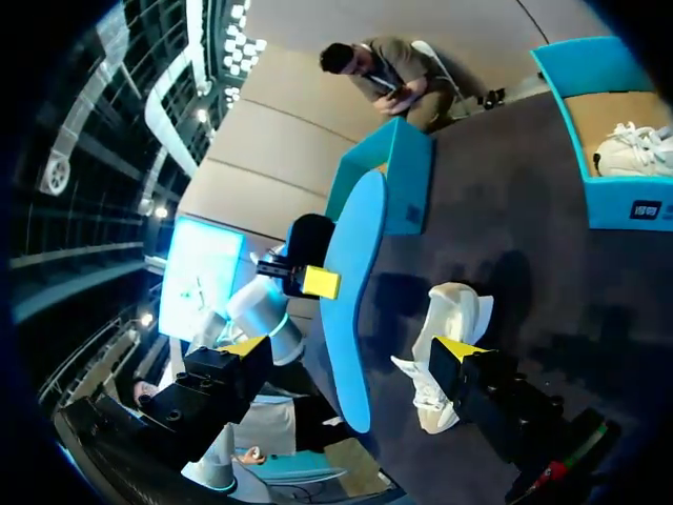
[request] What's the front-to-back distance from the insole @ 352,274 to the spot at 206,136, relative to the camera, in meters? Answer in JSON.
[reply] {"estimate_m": 4.46}
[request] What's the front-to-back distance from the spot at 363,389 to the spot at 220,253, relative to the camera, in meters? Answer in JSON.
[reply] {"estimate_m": 1.46}
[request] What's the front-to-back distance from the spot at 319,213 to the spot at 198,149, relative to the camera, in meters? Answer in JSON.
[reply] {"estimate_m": 2.38}
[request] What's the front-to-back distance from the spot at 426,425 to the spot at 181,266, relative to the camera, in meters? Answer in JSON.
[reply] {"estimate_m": 1.14}
